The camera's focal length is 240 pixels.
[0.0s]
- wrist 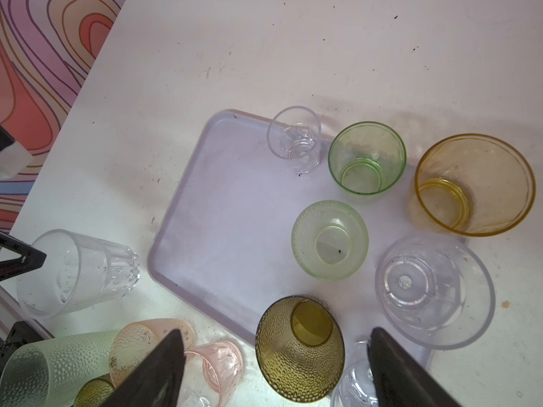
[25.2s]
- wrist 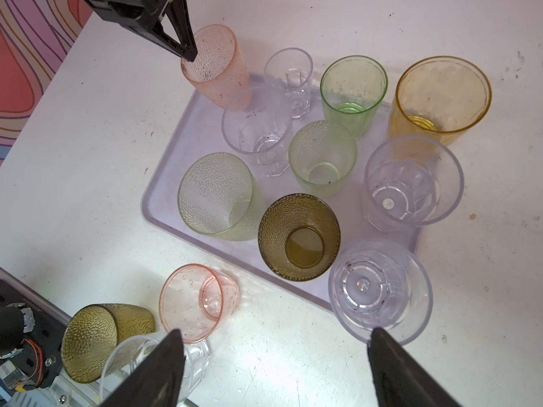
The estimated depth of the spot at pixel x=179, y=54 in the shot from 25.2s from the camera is 276mm.
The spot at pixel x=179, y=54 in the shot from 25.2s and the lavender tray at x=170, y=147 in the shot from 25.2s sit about 152mm from each other.
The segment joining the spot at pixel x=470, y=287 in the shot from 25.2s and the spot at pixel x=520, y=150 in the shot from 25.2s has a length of 172mm.
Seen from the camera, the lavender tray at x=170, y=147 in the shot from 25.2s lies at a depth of 394mm.
